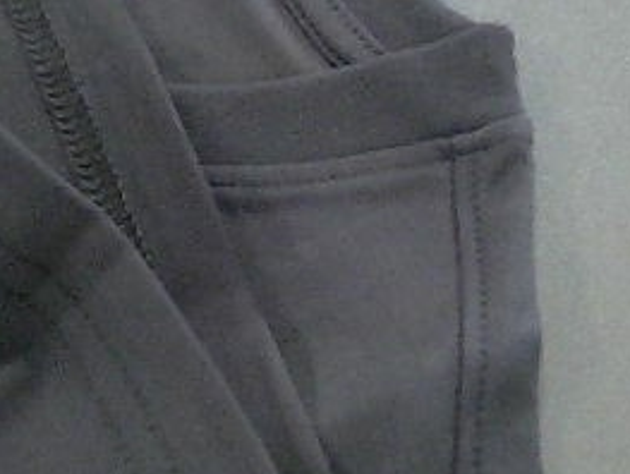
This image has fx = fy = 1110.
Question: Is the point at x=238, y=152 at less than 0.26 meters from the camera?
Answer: Yes

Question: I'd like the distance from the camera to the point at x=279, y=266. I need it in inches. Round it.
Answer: 8 inches

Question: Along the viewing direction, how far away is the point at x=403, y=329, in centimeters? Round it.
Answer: 19 centimeters

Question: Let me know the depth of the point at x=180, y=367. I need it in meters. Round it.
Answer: 0.18 meters

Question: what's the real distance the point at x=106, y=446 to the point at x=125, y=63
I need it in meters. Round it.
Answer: 0.07 meters

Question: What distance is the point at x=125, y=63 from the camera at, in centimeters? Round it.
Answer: 21 centimeters

